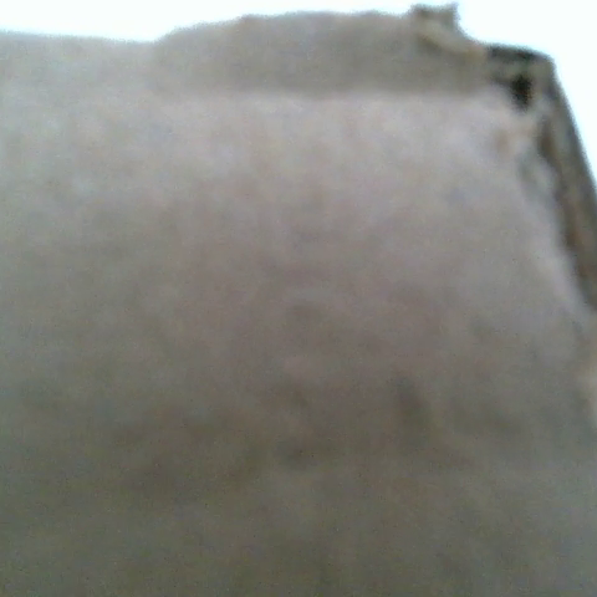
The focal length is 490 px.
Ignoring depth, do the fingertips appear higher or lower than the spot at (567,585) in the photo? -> The fingertips are higher in the photo.
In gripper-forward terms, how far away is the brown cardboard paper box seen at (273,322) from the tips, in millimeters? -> The brown cardboard paper box seen at (273,322): 99 mm.
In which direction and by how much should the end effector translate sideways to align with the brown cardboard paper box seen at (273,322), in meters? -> Looks like 0.017 m to the left.
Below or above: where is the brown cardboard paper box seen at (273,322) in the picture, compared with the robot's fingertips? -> In the picture, the brown cardboard paper box seen at (273,322) is above the robot's fingertips.
